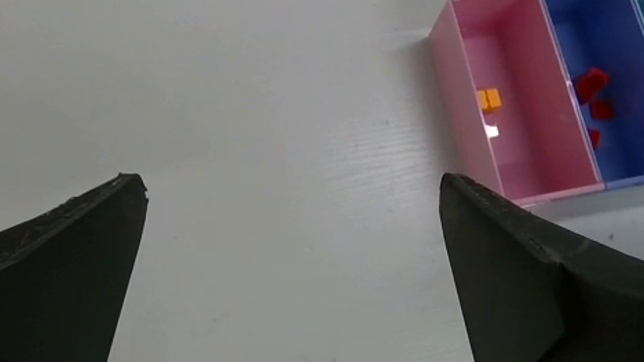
**Would cropping away the left half of the photo leave the small red lego at pixel x=591, y=81 in it?
A: yes
B: no**
A: yes

**Which side, right or left, should the arm veer to deliberately nudge the small red lego at pixel x=591, y=81?
A: right
B: left**
A: right

**Is it false that the medium blue bin at pixel x=643, y=147 sits left of the photo's centre?
A: yes
B: no**
A: yes

